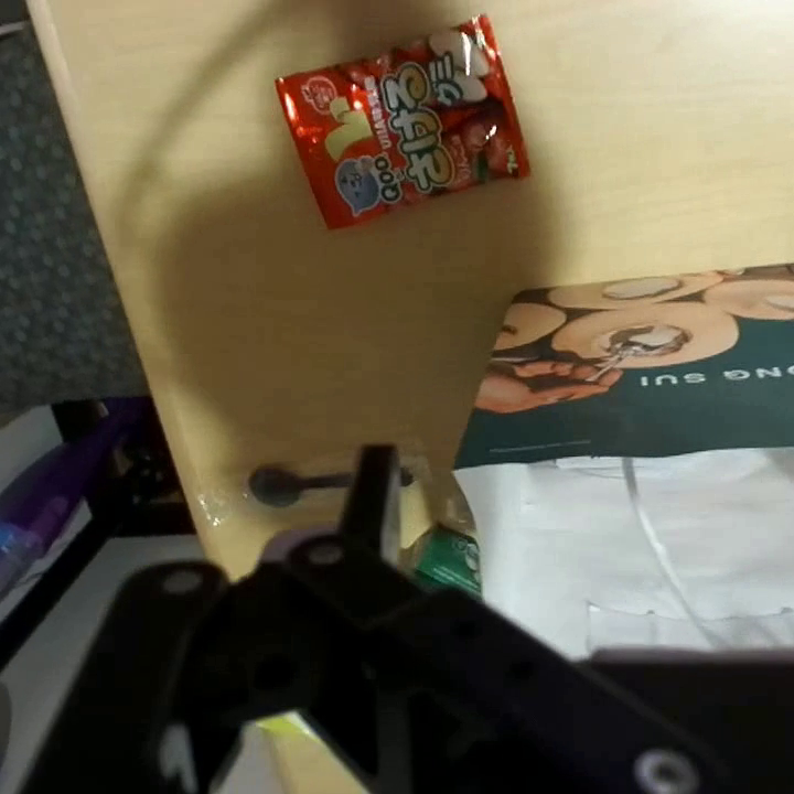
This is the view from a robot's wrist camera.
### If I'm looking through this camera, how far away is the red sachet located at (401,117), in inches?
20.2 in, roughly.

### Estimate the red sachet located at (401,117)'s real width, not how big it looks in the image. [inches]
It's about 3.5 in across.

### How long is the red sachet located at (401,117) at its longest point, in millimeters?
It's about 145 mm long.

